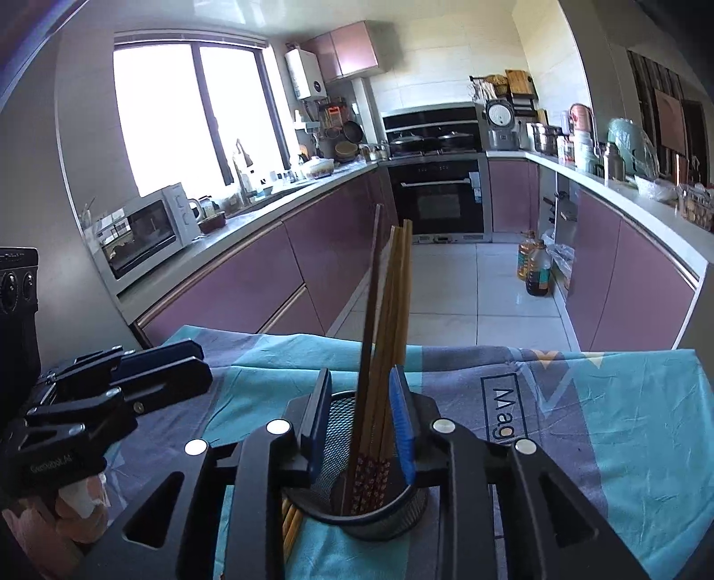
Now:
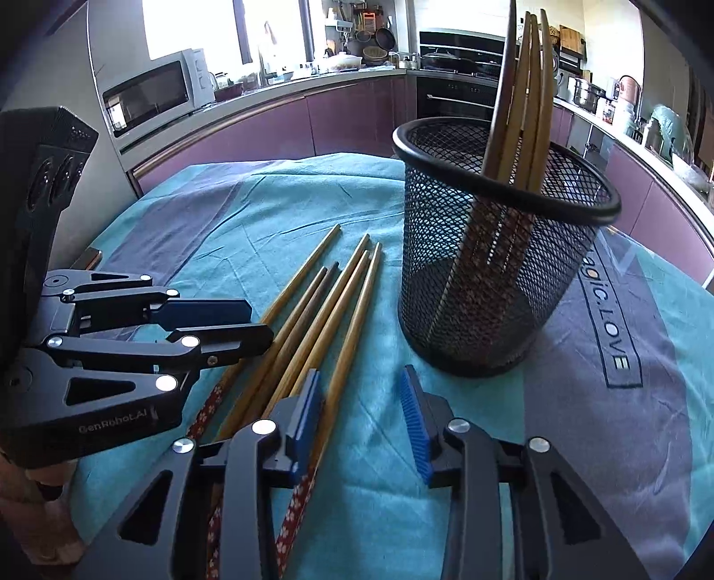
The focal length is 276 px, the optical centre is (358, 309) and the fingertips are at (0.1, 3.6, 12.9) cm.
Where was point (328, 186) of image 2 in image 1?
[287, 386]
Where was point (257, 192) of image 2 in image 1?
[236, 386]
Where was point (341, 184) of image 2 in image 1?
[296, 383]
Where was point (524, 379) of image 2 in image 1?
[410, 542]
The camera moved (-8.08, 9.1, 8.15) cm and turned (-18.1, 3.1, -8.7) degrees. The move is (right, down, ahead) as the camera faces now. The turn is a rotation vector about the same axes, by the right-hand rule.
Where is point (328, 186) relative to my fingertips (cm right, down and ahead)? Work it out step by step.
In image 1: (287, 386)
Lens distortion: too large to triangulate
Depth ≈ 24.5 cm
Right of the camera ≈ -2.9 cm
Down from the camera ≈ -11.9 cm
Offset = (right, down, depth) - fingertips = (-2.9, -11.9, 24.5) - (0.1, 3.6, 12.9) = (-3.0, -15.5, 11.6) cm
Between the fingers? no
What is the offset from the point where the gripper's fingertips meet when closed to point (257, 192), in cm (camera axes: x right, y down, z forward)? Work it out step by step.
In image 1: (236, 386)
Lens distortion: too large to triangulate
Depth ≈ 25.6 cm
Right of the camera ≈ -10.6 cm
Down from the camera ≈ -12.4 cm
Offset = (right, down, depth) - fingertips = (-10.6, -12.4, 25.6) - (0.1, 3.6, 12.9) = (-10.7, -16.0, 12.7) cm
Between the fingers? no
